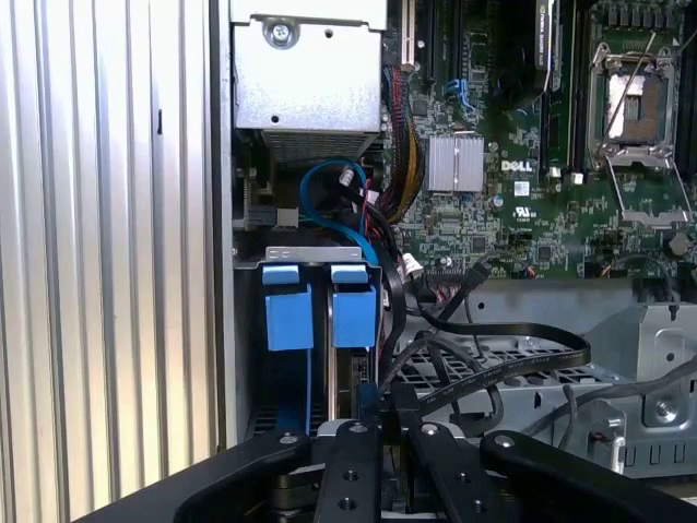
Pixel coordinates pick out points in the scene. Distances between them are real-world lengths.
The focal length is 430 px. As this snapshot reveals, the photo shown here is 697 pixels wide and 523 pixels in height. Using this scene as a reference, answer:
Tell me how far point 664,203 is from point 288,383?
1.152 ft

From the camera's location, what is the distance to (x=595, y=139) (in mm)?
353

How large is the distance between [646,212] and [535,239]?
0.10 metres

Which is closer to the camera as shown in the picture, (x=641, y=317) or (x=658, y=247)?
(x=641, y=317)

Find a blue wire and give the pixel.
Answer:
(305, 199)

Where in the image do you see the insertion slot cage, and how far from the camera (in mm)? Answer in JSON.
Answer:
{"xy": [317, 259], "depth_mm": 198}

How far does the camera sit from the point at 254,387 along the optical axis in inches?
11.87

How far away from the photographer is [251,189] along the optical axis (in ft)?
0.71

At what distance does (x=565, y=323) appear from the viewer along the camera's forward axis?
1.248 feet

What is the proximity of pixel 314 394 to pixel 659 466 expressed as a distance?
24.8 cm

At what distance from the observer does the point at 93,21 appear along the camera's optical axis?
1.060 ft

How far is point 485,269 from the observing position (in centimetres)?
32.6

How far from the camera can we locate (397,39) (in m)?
0.32

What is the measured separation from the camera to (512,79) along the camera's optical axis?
29.7 centimetres

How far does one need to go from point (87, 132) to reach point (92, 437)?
23.9cm

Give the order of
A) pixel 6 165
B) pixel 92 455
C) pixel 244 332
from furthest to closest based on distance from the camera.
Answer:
pixel 92 455 → pixel 6 165 → pixel 244 332

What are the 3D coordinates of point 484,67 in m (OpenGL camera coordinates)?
(0.107, 0.153, -0.339)

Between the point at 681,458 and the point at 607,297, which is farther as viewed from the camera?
the point at 607,297

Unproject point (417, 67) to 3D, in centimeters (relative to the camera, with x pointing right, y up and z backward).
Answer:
(5.3, 14.9, -33.2)
